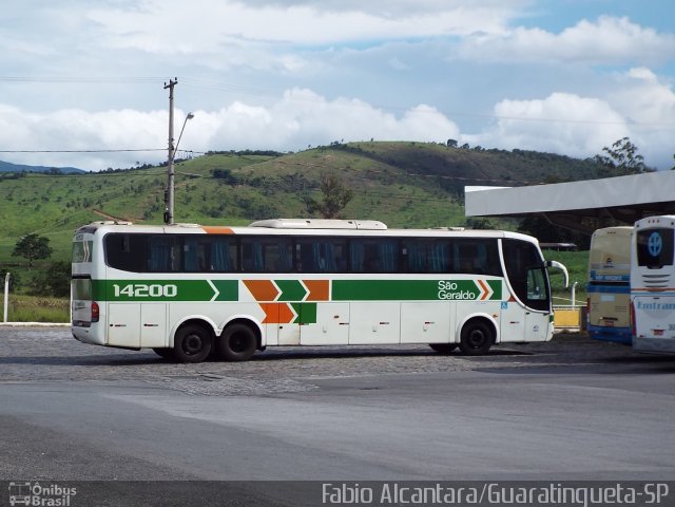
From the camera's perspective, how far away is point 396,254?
27.9 meters

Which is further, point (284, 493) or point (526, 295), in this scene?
point (526, 295)

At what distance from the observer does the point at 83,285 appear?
83.4 feet

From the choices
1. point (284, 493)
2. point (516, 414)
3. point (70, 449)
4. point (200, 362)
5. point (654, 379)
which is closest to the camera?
point (284, 493)

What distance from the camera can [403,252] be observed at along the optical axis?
27938 mm

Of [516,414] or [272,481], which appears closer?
[272,481]

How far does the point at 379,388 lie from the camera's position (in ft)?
66.7

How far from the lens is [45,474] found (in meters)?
10.3

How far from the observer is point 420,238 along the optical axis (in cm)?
2812

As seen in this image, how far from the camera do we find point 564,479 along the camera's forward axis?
1031 centimetres

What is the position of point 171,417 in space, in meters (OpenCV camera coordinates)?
(-2.17, 2.14, 15.31)

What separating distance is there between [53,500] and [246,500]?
4.89 ft

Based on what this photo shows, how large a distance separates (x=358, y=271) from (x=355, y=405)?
34.0 feet

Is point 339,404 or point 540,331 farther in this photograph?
point 540,331

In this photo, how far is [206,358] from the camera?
2645cm

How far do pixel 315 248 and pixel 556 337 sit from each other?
1184 cm

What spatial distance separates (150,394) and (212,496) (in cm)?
985

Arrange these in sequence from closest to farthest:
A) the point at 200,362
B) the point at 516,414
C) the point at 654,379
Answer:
the point at 516,414, the point at 654,379, the point at 200,362

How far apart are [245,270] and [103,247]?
10.7 ft

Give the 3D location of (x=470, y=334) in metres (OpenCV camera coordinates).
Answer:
(3.24, 1.96, 28.47)

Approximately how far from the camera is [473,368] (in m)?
24.9

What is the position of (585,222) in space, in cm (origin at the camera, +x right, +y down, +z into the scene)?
(977, -122, 4606)

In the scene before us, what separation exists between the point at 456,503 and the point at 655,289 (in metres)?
16.1
